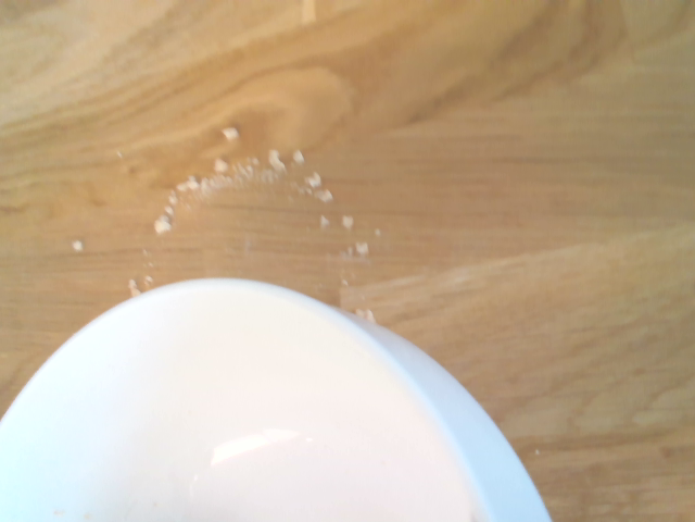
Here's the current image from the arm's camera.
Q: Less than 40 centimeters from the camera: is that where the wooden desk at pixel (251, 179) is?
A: yep
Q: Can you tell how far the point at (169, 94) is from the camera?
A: Approximately 23.9 centimeters.
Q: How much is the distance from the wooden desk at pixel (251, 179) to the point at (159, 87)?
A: They're about 5.6 centimeters apart.
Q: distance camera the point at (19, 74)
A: The camera is 26.9 centimeters from the point at (19, 74).
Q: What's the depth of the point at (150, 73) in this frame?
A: 24.4 centimeters from the camera.
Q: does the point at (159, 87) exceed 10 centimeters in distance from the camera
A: yep
